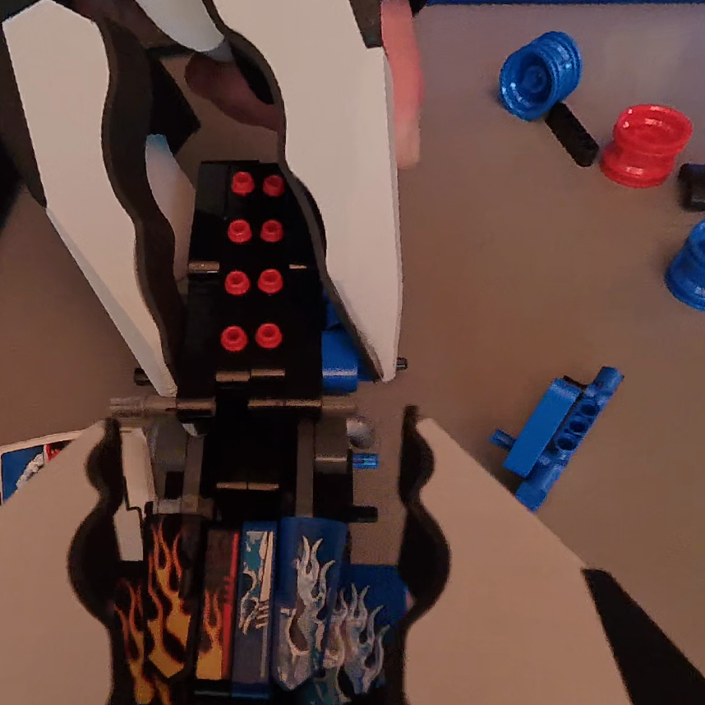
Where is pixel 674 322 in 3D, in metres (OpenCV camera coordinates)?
(0.121, -0.005, 0.285)

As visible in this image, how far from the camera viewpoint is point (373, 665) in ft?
0.45

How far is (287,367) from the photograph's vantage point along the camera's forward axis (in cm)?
14.7

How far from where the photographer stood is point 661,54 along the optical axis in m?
0.41

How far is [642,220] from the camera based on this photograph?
1.060ft

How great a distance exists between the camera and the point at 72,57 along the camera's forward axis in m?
0.16

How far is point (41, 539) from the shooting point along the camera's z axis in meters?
0.09

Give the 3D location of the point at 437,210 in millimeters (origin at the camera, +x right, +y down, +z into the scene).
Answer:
(33, -56, 321)

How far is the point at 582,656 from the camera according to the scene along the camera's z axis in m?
0.08

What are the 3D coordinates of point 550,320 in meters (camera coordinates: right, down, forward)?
(0.074, -0.007, 0.282)

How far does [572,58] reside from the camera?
35.7 cm

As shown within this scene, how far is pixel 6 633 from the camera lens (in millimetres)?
69
